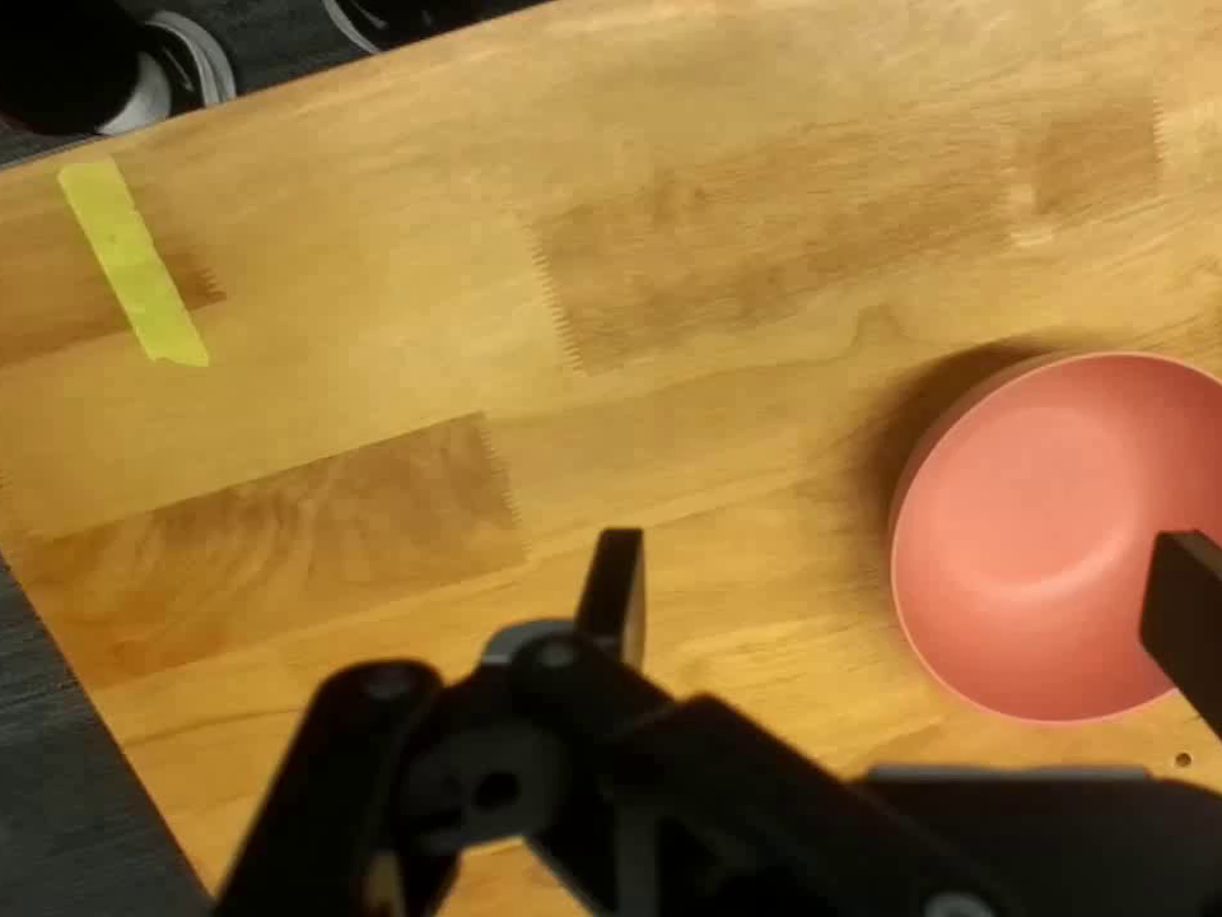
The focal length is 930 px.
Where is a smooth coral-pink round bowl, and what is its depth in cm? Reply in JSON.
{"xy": [1058, 510], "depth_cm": 45.3}
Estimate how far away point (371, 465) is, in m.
0.42
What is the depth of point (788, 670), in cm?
47.5
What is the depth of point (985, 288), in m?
0.42
